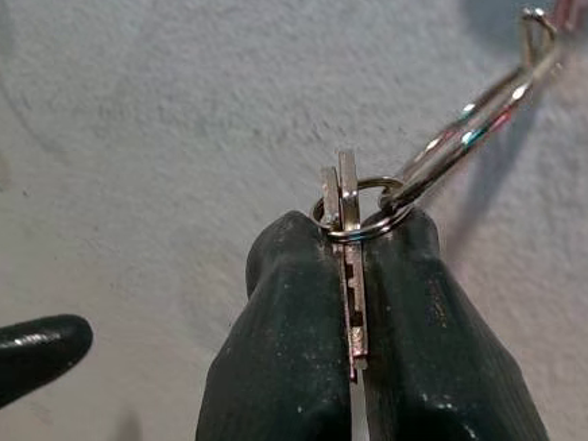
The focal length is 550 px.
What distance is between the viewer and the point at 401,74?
11.8cm

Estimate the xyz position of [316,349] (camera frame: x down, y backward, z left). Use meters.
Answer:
(0.015, -0.063, -0.003)

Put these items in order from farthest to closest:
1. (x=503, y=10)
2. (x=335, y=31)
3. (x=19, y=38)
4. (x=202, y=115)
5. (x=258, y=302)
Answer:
(x=19, y=38) > (x=202, y=115) > (x=335, y=31) > (x=503, y=10) > (x=258, y=302)

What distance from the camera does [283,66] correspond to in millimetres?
140

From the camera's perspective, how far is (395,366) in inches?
2.55

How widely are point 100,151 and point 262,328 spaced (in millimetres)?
155

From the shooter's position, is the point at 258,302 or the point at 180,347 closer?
the point at 258,302

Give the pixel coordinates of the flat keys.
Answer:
(347, 247)

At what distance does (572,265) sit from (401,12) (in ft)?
0.212

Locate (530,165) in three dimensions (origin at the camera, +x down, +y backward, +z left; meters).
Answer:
(-0.011, -0.111, -0.049)

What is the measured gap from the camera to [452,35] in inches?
4.24

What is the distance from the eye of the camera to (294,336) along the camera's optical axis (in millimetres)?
65

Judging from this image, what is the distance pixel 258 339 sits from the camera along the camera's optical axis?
0.213 feet

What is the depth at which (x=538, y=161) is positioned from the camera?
110 mm

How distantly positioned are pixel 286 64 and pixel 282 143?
0.022 metres

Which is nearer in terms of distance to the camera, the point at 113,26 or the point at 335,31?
the point at 335,31

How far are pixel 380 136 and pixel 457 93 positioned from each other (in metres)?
0.022

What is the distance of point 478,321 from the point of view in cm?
6.8
